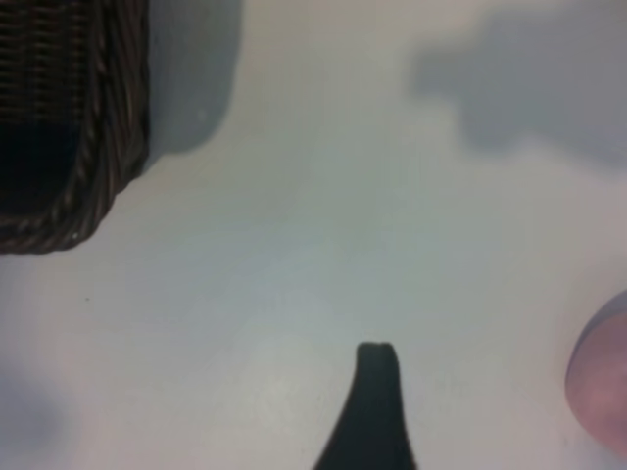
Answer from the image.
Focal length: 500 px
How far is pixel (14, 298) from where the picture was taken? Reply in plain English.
The camera sees pixel (14, 298) at a depth of 268mm.

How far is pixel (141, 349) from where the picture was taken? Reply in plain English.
The camera sees pixel (141, 349) at a depth of 268mm.

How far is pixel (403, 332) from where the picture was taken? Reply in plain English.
The camera sees pixel (403, 332) at a depth of 255mm.

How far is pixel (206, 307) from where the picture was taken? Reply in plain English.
The camera sees pixel (206, 307) at a depth of 263mm.

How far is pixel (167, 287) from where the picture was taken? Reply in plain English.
The camera sees pixel (167, 287) at a depth of 264mm.

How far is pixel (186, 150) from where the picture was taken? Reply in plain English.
The camera sees pixel (186, 150) at a depth of 255mm.

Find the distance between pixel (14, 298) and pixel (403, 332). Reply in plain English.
The 3D distance between pixel (14, 298) and pixel (403, 332) comes to 204mm.

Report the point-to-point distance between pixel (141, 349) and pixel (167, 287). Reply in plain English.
From pixel (141, 349) to pixel (167, 287) it is 37mm.

